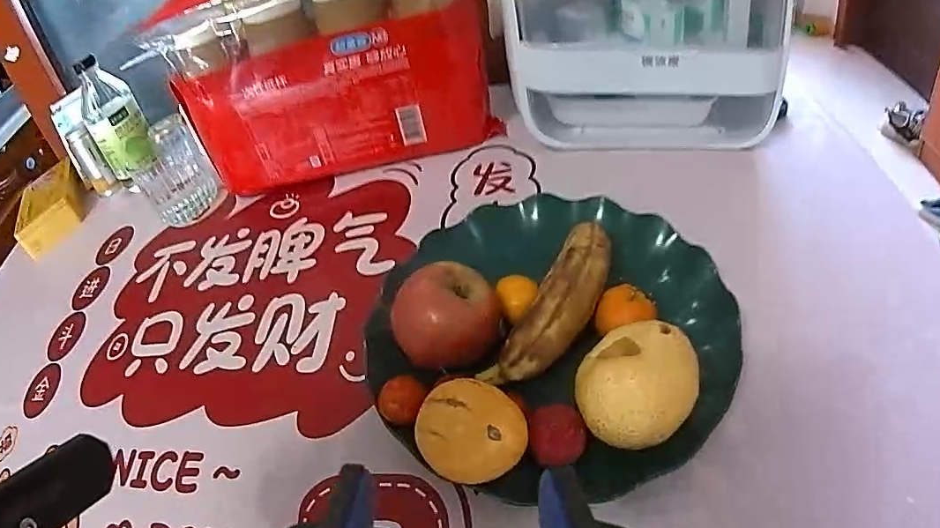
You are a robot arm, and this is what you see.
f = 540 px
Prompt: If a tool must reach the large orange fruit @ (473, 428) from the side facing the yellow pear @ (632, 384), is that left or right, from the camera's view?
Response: right

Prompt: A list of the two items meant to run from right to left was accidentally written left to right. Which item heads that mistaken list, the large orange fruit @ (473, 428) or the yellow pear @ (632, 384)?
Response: the large orange fruit

